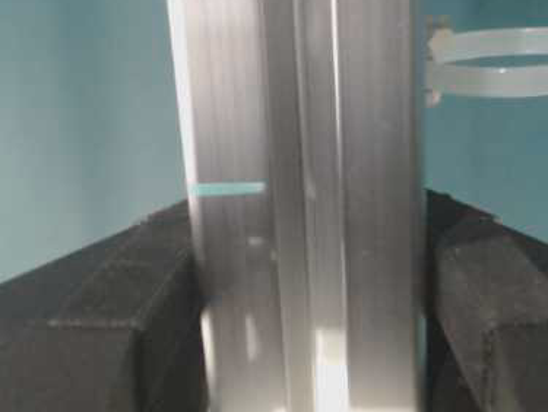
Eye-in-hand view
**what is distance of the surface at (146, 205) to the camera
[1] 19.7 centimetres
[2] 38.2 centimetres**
[2]

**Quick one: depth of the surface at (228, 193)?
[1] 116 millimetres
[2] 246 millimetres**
[1]

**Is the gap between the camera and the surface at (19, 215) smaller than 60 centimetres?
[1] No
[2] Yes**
[2]

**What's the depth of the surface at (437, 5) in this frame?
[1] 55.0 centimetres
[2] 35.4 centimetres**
[2]

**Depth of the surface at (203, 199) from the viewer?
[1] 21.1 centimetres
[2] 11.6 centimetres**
[2]

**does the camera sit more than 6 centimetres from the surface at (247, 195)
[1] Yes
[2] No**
[1]

